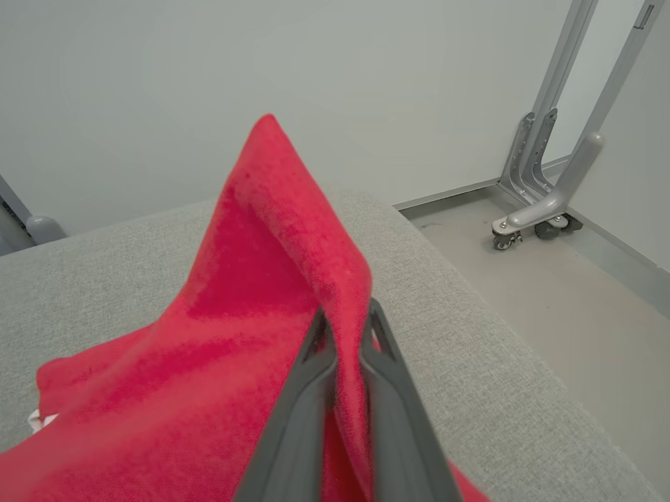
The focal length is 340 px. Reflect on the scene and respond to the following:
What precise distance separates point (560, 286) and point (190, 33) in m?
0.78

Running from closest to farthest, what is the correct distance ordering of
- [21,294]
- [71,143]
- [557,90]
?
[21,294], [71,143], [557,90]

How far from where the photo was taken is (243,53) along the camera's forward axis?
501 millimetres

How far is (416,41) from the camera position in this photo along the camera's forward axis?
584 millimetres

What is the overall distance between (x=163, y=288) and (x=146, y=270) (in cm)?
2.7

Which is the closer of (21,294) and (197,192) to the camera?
(21,294)

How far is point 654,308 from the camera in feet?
2.10

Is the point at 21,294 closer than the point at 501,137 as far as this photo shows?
Yes

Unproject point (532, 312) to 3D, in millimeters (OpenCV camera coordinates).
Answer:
(382, 118, 649)

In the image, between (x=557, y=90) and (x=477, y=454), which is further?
(x=557, y=90)

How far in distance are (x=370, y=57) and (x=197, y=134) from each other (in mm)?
299

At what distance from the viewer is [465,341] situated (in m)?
0.21

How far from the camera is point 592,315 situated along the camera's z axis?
0.64m

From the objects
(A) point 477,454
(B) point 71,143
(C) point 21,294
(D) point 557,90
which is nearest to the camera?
(A) point 477,454

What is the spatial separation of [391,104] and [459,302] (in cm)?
50.1

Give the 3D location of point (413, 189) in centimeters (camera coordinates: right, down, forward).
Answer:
(17.7, -14.0, 79.0)

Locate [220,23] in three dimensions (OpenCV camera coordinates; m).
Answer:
(-0.149, -0.295, 0.468)

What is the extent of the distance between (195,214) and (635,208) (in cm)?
72.8

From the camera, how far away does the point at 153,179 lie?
560 mm

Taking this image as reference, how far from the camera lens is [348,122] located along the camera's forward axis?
630 millimetres

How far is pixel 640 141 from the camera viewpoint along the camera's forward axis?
0.57 m

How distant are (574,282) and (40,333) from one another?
83.8 centimetres

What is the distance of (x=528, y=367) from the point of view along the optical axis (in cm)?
19.5
